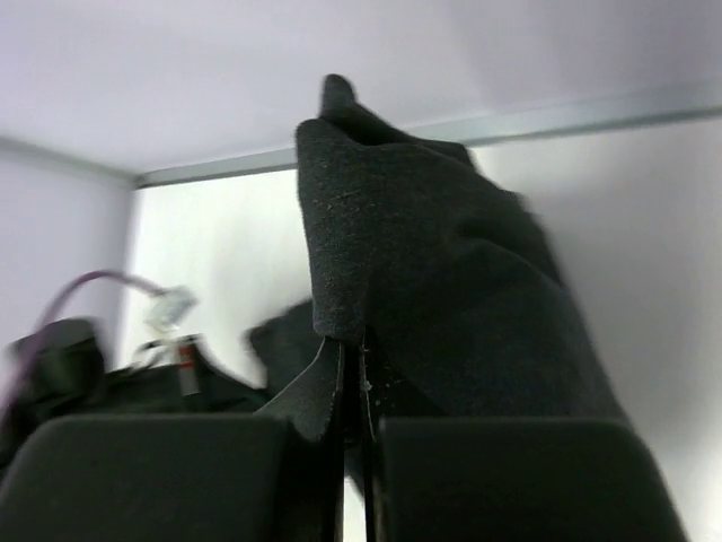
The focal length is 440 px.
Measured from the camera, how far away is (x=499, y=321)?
0.169 metres

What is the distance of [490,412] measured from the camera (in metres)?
0.155

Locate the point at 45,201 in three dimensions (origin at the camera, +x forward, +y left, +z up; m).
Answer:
(0.761, 0.546, 0.123)

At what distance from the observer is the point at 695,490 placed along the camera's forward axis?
0.302 meters

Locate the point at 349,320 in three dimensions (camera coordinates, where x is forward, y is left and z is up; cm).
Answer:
(12.5, 0.3, -1.4)

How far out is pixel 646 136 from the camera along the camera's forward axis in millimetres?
339

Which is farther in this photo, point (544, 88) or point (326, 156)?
point (544, 88)

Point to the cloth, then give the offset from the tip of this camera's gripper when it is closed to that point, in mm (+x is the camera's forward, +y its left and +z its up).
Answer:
(429, 271), offset (-3, -25, 21)

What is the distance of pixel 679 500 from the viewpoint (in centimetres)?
30.6

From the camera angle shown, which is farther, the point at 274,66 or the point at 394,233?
the point at 274,66

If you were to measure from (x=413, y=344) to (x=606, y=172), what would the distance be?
0.970 feet

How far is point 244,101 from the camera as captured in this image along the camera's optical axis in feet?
1.470

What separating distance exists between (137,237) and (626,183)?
29.18 inches

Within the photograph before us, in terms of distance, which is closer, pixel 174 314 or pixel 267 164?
pixel 174 314

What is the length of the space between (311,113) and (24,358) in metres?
0.352

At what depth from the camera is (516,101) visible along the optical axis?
15.51 inches

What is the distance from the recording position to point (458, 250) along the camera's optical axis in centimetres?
15.9

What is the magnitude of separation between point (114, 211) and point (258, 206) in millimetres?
432
